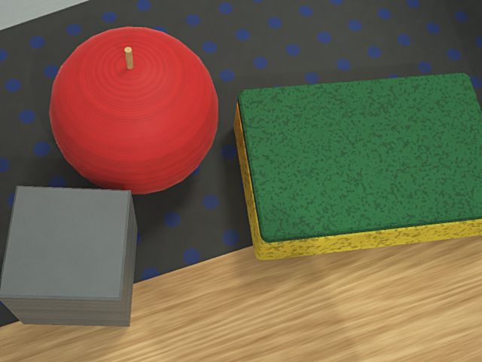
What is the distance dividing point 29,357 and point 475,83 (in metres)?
0.250

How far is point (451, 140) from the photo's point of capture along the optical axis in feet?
0.911

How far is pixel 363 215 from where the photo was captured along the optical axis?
259 mm

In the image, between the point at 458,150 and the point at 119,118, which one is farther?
the point at 458,150

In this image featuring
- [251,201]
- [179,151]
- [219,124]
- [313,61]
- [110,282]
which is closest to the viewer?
[110,282]

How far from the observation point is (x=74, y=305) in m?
0.230

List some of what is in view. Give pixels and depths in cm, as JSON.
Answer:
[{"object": "block", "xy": [70, 256], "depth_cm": 22.7}]

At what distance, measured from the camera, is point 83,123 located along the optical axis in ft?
0.781

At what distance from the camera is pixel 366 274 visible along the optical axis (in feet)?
0.915

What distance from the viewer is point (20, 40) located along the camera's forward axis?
1.042ft

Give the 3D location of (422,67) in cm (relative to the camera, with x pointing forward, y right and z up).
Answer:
(33.1, 9.5, 5.9)

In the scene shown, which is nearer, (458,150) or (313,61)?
(458,150)

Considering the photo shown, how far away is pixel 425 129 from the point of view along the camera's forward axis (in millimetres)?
279

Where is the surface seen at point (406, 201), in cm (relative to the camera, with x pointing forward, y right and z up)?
(26.3, 6.8, -0.9)

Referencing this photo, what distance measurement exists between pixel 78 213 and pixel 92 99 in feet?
0.140

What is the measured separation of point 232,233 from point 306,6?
0.137 metres

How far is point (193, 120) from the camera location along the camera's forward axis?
24.6cm

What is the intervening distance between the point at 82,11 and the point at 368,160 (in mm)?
167
